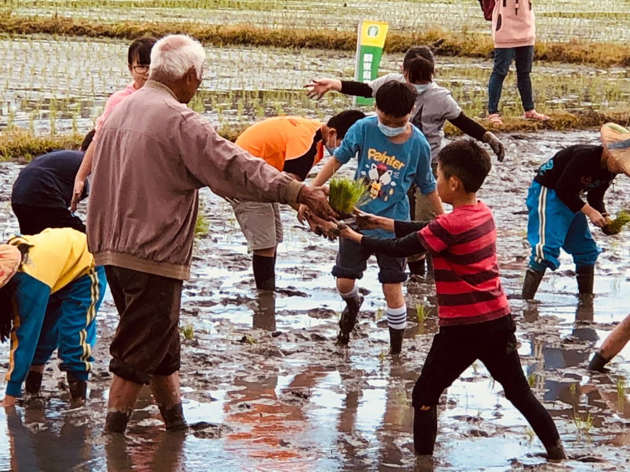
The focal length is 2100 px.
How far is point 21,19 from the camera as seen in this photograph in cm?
3875

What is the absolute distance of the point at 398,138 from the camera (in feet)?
32.5

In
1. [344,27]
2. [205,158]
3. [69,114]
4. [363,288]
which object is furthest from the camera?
[344,27]

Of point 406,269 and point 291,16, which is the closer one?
point 406,269

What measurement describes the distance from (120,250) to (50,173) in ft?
5.16

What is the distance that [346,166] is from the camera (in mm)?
18875

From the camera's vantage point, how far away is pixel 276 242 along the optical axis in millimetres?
12242

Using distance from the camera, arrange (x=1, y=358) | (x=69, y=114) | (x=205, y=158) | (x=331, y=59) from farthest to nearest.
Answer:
1. (x=331, y=59)
2. (x=69, y=114)
3. (x=1, y=358)
4. (x=205, y=158)

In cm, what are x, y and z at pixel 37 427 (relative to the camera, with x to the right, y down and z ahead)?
(-110, 76, 835)

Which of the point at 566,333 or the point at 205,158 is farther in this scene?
the point at 566,333

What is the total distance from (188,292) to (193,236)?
4.34 metres

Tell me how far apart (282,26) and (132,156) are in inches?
1320

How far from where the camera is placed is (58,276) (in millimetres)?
8352

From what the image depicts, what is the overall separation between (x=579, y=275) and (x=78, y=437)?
191 inches

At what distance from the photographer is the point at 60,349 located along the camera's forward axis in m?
8.77

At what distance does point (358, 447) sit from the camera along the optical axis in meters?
8.09

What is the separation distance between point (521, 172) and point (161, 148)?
1197 cm

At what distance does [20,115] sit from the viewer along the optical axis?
22500 millimetres

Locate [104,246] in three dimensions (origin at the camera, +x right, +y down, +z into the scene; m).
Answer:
(-0.77, 0.04, 7.67)

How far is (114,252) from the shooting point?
758cm

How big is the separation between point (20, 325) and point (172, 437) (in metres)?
0.74

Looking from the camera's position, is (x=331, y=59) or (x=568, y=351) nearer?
(x=568, y=351)

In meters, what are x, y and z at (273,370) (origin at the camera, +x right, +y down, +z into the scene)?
(-0.19, 0.63, 9.78)
